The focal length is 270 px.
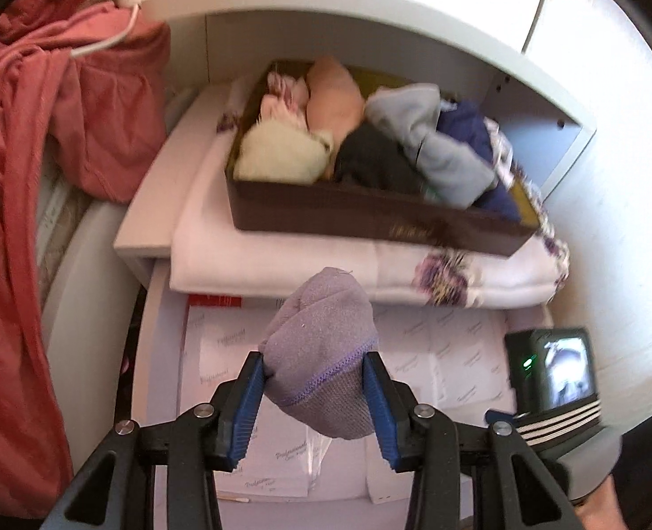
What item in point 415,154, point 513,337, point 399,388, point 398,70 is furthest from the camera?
point 398,70

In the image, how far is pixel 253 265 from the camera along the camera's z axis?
192mm

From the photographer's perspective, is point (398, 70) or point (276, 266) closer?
point (276, 266)

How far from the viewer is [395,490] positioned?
0.670ft

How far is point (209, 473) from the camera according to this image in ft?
0.161

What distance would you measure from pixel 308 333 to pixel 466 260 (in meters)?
0.171

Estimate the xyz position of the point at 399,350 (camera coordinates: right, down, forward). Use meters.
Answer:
(0.082, 0.094, 0.286)

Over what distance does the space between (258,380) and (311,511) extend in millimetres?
211

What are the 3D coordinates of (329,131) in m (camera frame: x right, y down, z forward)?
(0.004, -0.107, 0.201)

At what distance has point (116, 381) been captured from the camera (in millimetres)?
223

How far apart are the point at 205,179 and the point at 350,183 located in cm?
12.8

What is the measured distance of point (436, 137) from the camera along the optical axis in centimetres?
18.4

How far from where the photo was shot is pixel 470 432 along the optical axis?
64mm

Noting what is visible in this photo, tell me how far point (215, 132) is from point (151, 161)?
0.082 metres

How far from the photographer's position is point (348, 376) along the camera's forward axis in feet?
0.346

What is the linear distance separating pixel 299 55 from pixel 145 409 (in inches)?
20.10

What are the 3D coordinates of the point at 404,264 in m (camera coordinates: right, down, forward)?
(0.062, -0.001, 0.210)

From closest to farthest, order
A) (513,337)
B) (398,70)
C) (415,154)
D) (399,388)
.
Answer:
(399,388) → (513,337) → (415,154) → (398,70)

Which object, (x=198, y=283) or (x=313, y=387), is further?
(x=198, y=283)

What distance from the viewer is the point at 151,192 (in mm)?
217

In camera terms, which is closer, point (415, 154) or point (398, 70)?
point (415, 154)

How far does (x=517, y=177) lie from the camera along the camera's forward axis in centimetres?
22.6

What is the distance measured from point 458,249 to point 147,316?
279 millimetres
